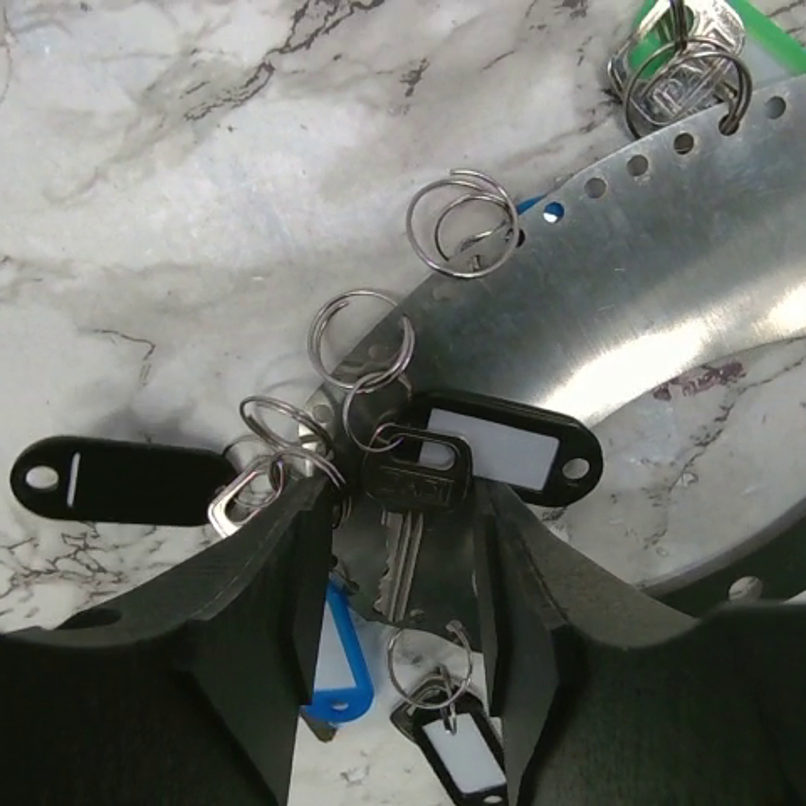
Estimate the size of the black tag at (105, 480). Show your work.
Physical size ≈ 5.0 cm
Edge pixels: (10, 475), (222, 487)
Apparent size = √((222 - 10)² + (487 - 475)²) = 212 px
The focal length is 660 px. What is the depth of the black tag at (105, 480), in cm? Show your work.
Distance from the camera = focal length · physical size / apparent size = 660 · 5.0 / 212 = 15.6 cm
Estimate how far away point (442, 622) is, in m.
0.17
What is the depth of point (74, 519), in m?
0.16
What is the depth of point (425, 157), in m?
0.14
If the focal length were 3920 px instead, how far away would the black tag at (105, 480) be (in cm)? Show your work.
Distance from the camera = focal length · physical size / apparent size = 3920 · 5.0 / 212 = 92.5 cm
